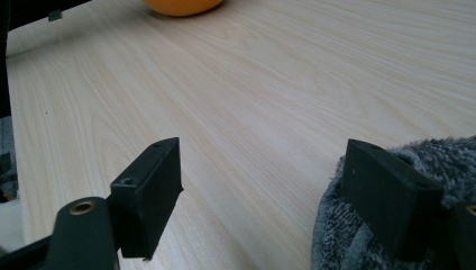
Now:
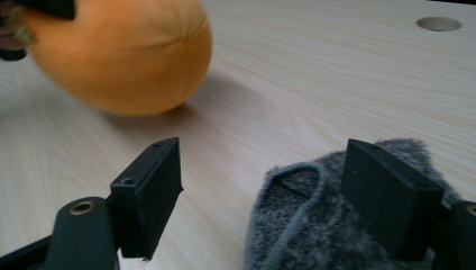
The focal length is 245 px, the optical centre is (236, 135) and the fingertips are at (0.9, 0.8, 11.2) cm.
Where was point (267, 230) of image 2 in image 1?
[339, 225]
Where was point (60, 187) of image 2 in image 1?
[103, 152]
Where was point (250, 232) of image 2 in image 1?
[319, 225]
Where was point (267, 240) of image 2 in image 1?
[339, 237]
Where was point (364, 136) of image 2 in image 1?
[453, 124]
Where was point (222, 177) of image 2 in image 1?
[277, 156]
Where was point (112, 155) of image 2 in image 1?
[155, 123]
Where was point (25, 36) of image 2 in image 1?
out of view
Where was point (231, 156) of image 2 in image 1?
[287, 135]
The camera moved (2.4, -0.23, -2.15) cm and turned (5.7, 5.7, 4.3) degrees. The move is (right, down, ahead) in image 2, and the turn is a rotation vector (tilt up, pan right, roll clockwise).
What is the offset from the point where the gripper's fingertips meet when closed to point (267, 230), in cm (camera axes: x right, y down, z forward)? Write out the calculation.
Same point in image 1: (339, 225)
Lens distortion: small
Without the rotation = (339, 225) rotated by (-5.7, -5.7, -4.3) degrees = (322, 242)
Disparity in x = 322 - 267 = 55 px
Pixels from centre = 322 - 236 = 86 px
Depth = (focal length * move right - pixels from centre * move ahead) / disparity = (245 * 2.4 - 86 * (-2.15)) / 55 = (588 - (-184.9)) / 55 = 772.9 / 55 = 14.1 cm
Right of the camera = (x - centre x) * depth / focal length = (267 - 236) * 14.1 / 245 = 1.8 cm
Down from the camera = (y - centre y) * depth / focal length = (230 - 135) * 14.1 / 245 = 5.5 cm
Offset = (right, down, depth) - fingertips = (1.8, 5.5, 14.1) - (0.9, 0.8, 11.2) = (0.9, 4.7, 2.9) cm
Between the fingers? no
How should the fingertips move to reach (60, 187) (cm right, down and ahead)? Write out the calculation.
Same point in image 1: (103, 152)
Lens distortion: small, but the shift is too small to rely on once the turn is undone
Depth by eye: about 20.3 cm
Right of the camera: about -14.9 cm
Down from the camera: about 4.3 cm
Offset = (right, down, depth) - fingertips = (-14.9, 4.3, 20.3) - (0.9, 0.8, 11.2) = (-15.8, 3.5, 9.1) cm
Between the fingers? no
